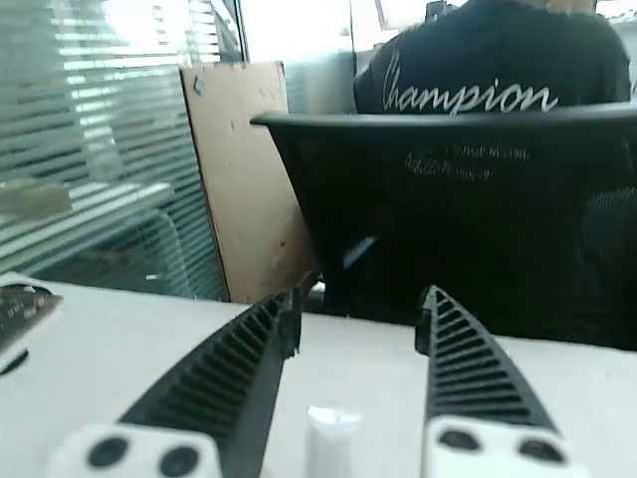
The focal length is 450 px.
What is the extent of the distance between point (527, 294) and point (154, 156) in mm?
845

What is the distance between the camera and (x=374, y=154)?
453 mm

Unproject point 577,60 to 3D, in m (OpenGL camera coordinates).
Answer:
(0.345, 0.226, -0.592)

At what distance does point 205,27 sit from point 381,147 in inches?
37.27

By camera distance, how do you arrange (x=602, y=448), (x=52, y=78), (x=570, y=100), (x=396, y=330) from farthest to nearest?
(x=52, y=78) → (x=570, y=100) → (x=396, y=330) → (x=602, y=448)

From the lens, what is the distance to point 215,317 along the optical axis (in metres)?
0.494

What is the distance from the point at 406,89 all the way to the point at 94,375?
550mm

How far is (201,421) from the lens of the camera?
85mm

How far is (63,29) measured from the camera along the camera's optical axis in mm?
853

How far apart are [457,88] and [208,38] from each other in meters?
0.800

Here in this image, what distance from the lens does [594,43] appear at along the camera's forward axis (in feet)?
1.947

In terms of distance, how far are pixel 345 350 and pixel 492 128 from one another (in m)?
0.228

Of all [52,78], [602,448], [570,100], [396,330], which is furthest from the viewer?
[52,78]

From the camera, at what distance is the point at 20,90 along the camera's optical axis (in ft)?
2.592

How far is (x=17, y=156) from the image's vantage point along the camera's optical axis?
2.595 feet

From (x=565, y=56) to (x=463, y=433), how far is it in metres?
0.658

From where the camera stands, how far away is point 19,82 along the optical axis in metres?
0.787

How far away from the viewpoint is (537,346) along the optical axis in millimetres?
383

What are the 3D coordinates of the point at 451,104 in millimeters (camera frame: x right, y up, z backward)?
(196, 184, -643)

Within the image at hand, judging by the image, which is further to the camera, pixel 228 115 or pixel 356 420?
pixel 228 115

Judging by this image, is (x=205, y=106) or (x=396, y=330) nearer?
(x=396, y=330)

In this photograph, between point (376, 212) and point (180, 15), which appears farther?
point (180, 15)

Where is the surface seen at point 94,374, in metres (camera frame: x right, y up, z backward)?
(-0.207, -0.134, -0.430)
